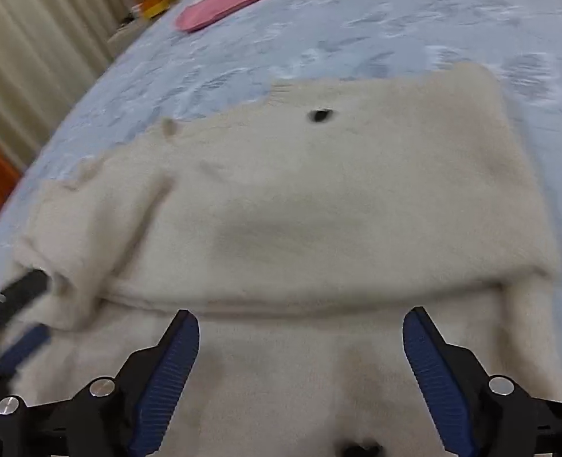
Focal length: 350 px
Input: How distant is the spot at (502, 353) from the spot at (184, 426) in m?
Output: 0.171 m.
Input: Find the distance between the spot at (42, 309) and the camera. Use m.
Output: 0.242 m.
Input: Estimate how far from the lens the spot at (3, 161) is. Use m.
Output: 1.003 m.
